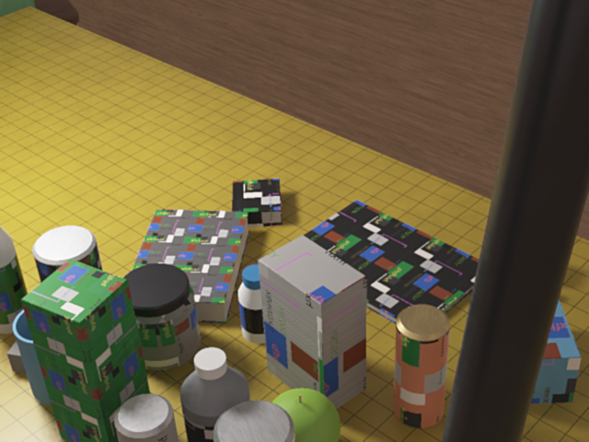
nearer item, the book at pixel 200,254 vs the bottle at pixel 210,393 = The bottle
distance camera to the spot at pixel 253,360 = 1.05 m
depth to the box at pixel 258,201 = 1.27 m
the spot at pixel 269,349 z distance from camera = 1.01 m
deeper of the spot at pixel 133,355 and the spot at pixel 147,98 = The spot at pixel 147,98
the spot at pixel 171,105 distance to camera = 1.56 m
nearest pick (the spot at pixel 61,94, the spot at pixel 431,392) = The spot at pixel 431,392
